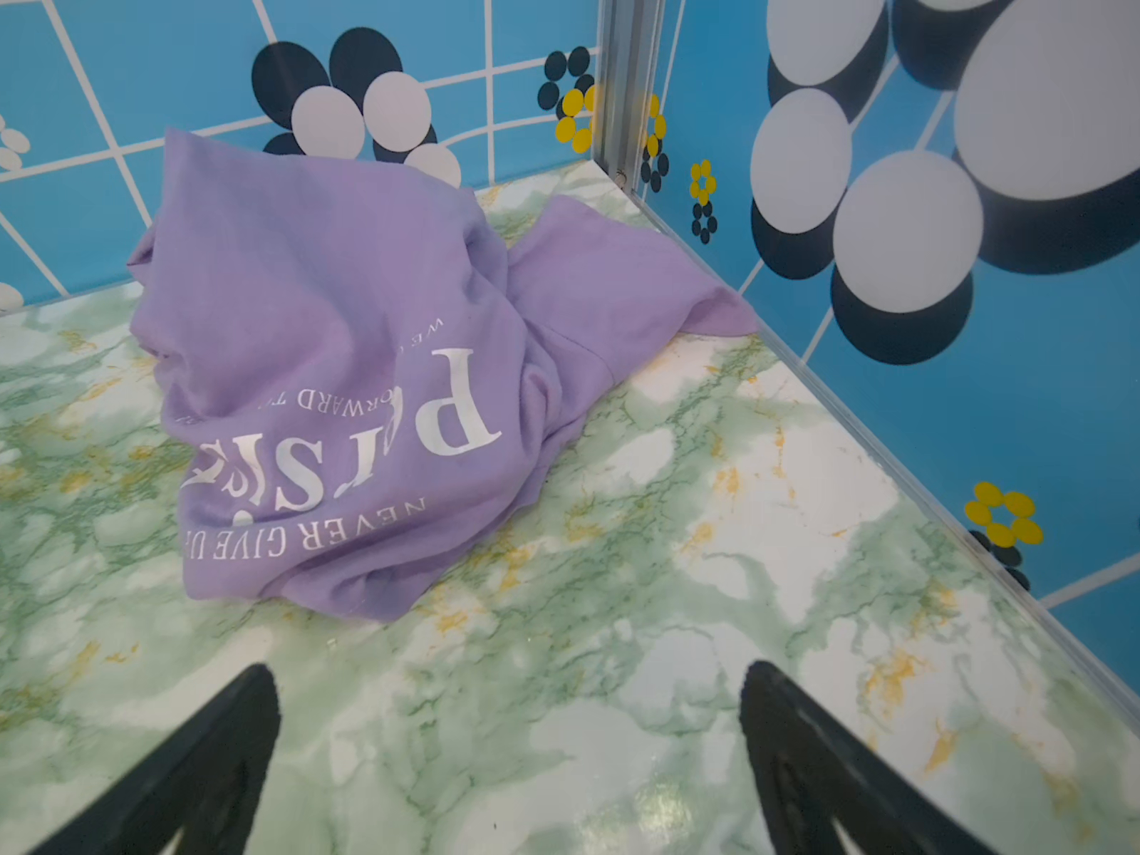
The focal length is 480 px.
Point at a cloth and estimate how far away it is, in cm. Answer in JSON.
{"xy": [447, 340], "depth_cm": 22.5}
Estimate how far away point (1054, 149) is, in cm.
19.3
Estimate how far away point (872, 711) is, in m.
0.180
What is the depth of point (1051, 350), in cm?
21.1
